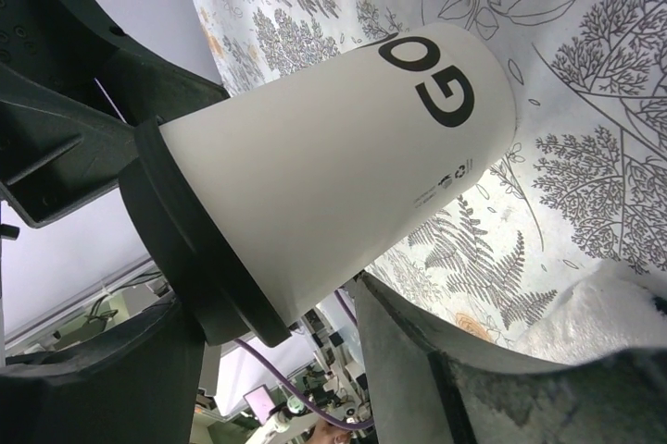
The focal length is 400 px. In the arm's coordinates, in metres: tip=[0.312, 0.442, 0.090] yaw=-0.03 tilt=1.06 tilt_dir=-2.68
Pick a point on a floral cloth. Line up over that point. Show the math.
Floral cloth: at (564, 213)
Where the gripper would land: (478, 150)
Error right in the picture ~ 0.037 m
Error up in the picture ~ 0.015 m (measured in the arm's xy plane; from this camera angle, the point appears below the landing spot)
Picture right, in the arm's axes = (cos(yaw), sin(yaw)) = (cos(-0.03), sin(-0.03)) = (1.000, -0.030)
Picture up, in the arm's axes = (-sin(yaw), cos(yaw)) = (0.030, 1.000)
Move = error right * picture right + error up * picture up = 0.037 * (1.000, -0.030) + 0.015 * (0.030, 1.000) = (0.037, 0.014) m
New position = tip + move = (0.312, 0.442) + (0.037, 0.014) = (0.349, 0.456) m
Distance to move = sqrt(0.037**2 + 0.014**2) = 0.040 m
Lined up already (within 0.02 m)? 0.040 >= 0.02, so no
